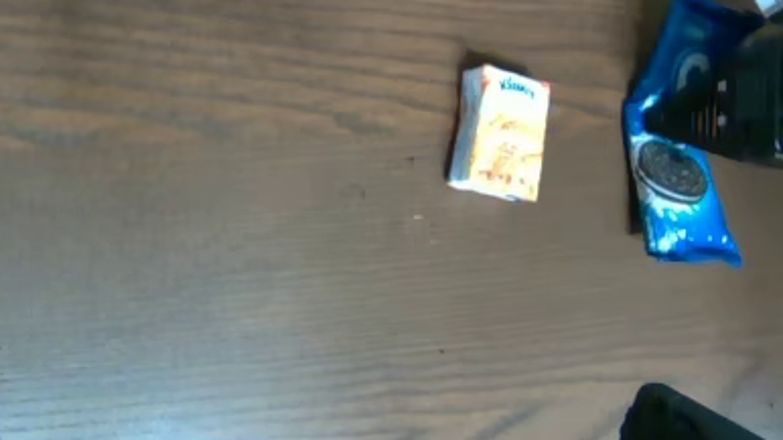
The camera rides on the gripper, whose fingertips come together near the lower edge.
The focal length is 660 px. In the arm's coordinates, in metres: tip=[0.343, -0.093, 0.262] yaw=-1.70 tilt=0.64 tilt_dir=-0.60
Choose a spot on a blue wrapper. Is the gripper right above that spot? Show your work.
Blue wrapper: at (686, 232)
Where the gripper would land: (138, 295)
Error right in the image ≈ 0.361 m
Error up in the image ≈ 0.041 m
Image right, in the arm's axes = (cos(yaw), sin(yaw)) = (cos(-1.70), sin(-1.70)) = (-0.129, -0.992)
Image up, in the arm's axes = (-sin(yaw), cos(yaw)) = (0.992, -0.129)
Move = error right × image right + error up × image up = 0.361 × (-0.129, -0.992) + 0.041 × (0.992, -0.129) = (-0.006, -0.363) m
New position = tip + move = (0.343, -0.093) + (-0.006, -0.363) = (0.337, -0.456) m
Distance to move = √((-0.006)² + (-0.363)²) = 0.363 m
Lined up (within 0.02 m)? 0.363 ≥ 0.02, so no
